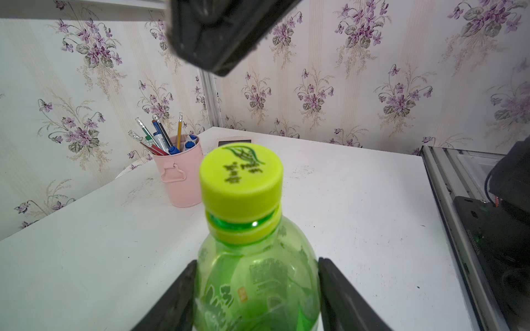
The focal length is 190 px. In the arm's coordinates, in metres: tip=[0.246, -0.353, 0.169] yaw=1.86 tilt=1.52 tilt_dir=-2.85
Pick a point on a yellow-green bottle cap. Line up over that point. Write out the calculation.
Yellow-green bottle cap: at (241, 177)
Going straight down, the gripper lands at: (262, 268)
Gap right in the image: about -0.004 m
Gap up in the image: about -0.003 m
Image right, in the arm's axes = (cos(yaw), sin(yaw)) = (cos(1.86), sin(1.86)) = (-0.285, 0.958)
Image up, in the arm's axes = (-sin(yaw), cos(yaw)) = (-0.958, -0.285)
Move = gap right * image right + gap up * image up = -0.004 * (-0.285, 0.958) + (-0.003) * (-0.958, -0.285) = (0.004, -0.003) m
Goal = tip + move = (0.246, -0.353) + (0.004, -0.003) = (0.250, -0.356) m
Distance to move = sqrt(0.004^2 + (-0.003)^2) = 0.005 m
Lined up already (within 0.02 m)? 0.005 < 0.02, so yes
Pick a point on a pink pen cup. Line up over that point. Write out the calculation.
Pink pen cup: at (179, 172)
Going straight down, the gripper lands at: (262, 268)
Gap right in the image: about -0.157 m
Gap up in the image: about 0.234 m
Image right, in the arm's axes = (cos(yaw), sin(yaw)) = (cos(1.86), sin(1.86)) = (-0.285, 0.958)
Image up, in the arm's axes = (-sin(yaw), cos(yaw)) = (-0.958, -0.285)
Move = gap right * image right + gap up * image up = -0.157 * (-0.285, 0.958) + 0.234 * (-0.958, -0.285) = (-0.179, -0.217) m
Goal = tip + move = (0.246, -0.353) + (-0.179, -0.217) = (0.067, -0.570) m
Distance to move = sqrt((-0.179)^2 + (-0.217)^2) = 0.281 m
Lined up already (within 0.02 m)? 0.281 >= 0.02, so no
